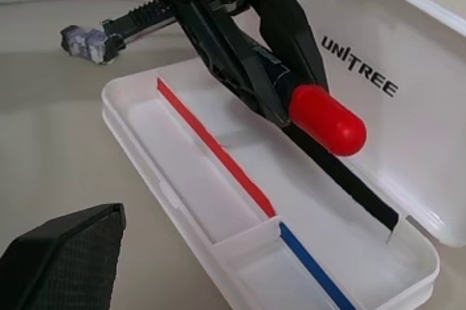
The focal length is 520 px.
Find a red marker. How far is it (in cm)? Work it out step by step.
Pixel: (318, 114)
Endpoints: (313, 137), (341, 103)
Size in pixels = sqrt((341 - 313)^2 + (137 - 103)^2) = 44 px
Real size: about 1.6 cm
Distance from the camera = focal length * real size / size in pixels = 520 * 1.6 / 44 = 18.9 cm
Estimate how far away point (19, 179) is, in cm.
27.0
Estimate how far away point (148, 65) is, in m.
0.35
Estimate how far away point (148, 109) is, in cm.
30.8
